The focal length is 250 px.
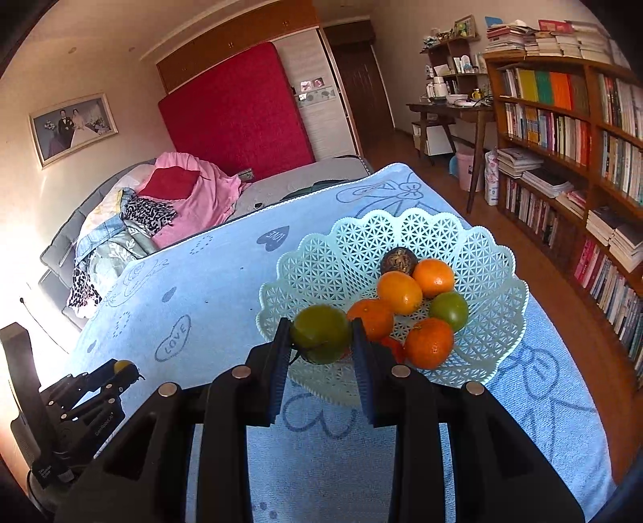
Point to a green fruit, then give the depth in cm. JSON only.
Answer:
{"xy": [320, 339], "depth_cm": 10.8}

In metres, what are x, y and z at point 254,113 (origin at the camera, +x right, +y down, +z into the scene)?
(-0.765, -1.808, 2.513)

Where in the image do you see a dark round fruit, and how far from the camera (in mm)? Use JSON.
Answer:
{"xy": [398, 260], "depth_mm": 232}

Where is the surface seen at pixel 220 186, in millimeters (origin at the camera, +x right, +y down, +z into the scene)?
(-832, -663, 1919)

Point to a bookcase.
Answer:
(571,133)

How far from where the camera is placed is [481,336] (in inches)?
5.95

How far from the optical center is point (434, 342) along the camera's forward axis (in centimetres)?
14.8

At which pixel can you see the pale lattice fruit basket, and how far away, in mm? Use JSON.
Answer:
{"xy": [494, 258], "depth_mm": 178}

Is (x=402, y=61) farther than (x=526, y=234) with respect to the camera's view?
Yes

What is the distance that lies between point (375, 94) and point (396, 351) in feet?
18.297

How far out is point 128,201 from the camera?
4.036 feet

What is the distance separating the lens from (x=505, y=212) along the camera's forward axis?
4.458ft

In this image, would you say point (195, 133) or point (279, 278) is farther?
point (195, 133)

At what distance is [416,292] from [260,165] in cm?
305.7

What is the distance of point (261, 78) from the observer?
2260 millimetres

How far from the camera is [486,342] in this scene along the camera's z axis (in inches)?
5.53

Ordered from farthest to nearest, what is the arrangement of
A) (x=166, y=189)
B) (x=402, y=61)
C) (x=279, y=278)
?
(x=402, y=61)
(x=166, y=189)
(x=279, y=278)

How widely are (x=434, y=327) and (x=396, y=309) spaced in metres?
0.046

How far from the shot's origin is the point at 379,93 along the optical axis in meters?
4.211

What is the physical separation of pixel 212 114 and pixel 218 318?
10.529ft

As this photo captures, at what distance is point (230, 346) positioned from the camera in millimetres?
254
